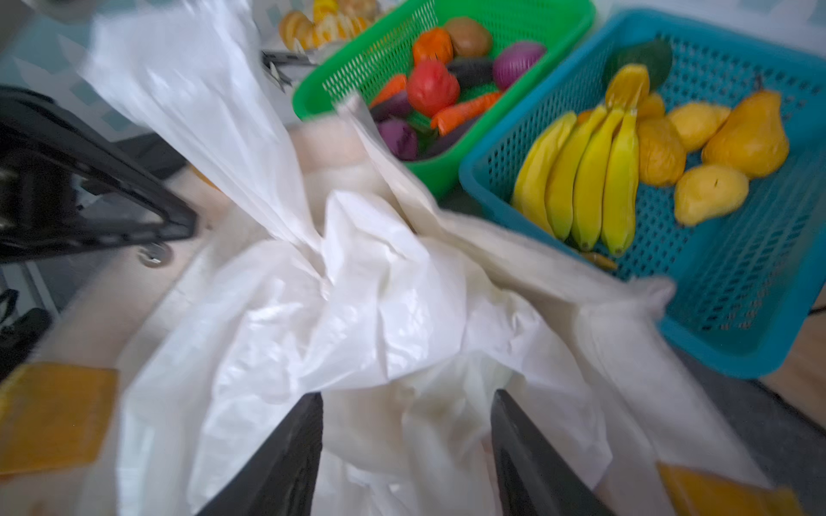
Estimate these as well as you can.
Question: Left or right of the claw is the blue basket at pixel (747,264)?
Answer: right

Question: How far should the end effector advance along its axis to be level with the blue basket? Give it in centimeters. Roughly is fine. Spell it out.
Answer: sixteen centimetres

